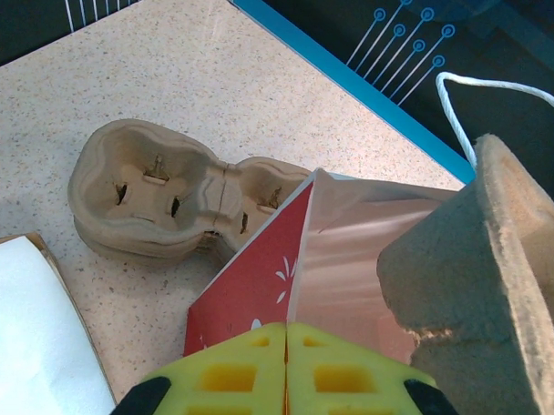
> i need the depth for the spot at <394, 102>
The spot at <394, 102> sits about 59.7 cm away.
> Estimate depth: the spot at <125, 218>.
It's about 25.8 cm away.
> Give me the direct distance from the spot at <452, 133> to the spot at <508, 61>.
Approximately 13.4 cm.
